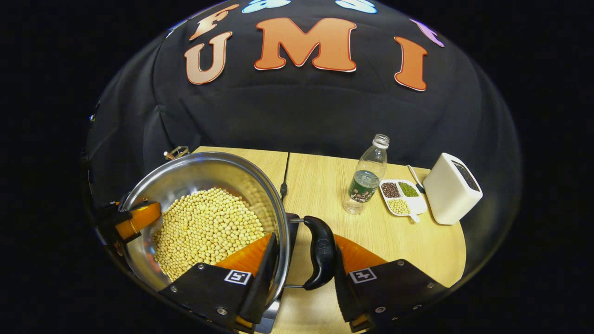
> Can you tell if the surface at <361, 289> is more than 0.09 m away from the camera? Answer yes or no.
no
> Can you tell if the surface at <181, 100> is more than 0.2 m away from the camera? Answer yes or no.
yes
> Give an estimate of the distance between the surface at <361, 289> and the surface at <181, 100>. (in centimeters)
98 cm or so.
